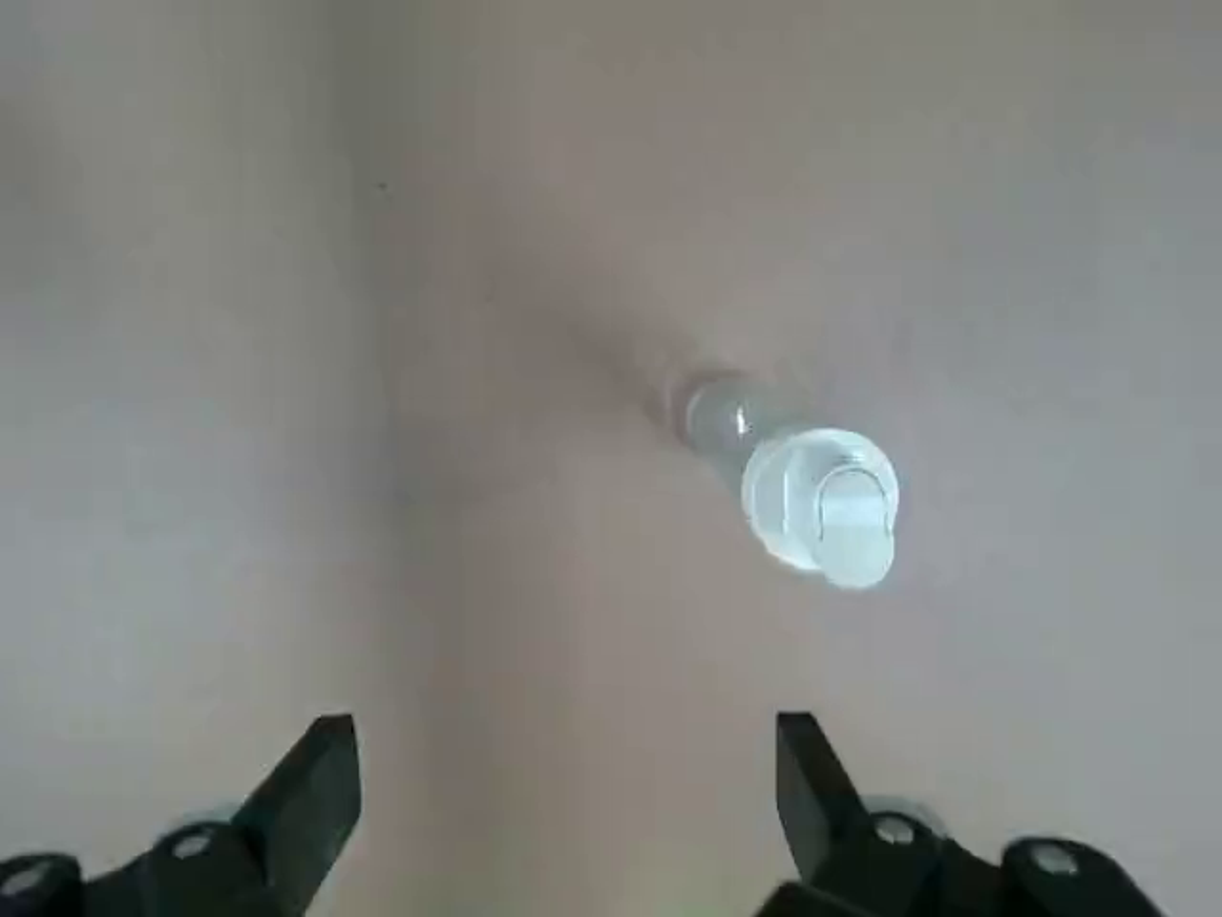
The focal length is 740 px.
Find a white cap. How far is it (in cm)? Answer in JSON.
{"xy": [821, 488], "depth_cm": 26.8}
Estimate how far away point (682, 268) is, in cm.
48.6
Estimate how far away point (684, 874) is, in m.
0.583
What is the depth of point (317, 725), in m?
0.139
